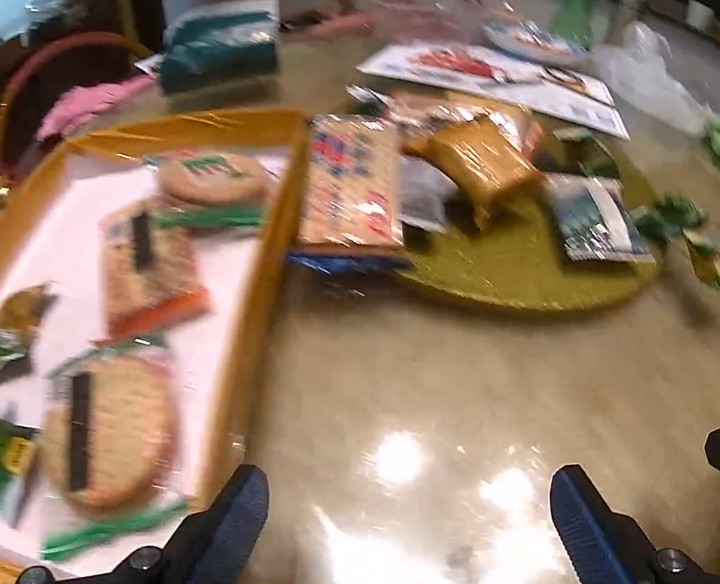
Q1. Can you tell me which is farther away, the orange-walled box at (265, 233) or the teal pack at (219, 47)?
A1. It would be the teal pack.

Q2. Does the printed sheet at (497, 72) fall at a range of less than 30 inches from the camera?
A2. yes

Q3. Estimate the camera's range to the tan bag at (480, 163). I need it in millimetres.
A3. Close to 267 millimetres.

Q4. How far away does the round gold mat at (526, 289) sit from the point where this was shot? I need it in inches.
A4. The depth is 9.8 inches.

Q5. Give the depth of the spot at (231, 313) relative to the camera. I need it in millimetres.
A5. Maybe 219 millimetres.

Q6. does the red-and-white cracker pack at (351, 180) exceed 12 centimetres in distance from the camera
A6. yes

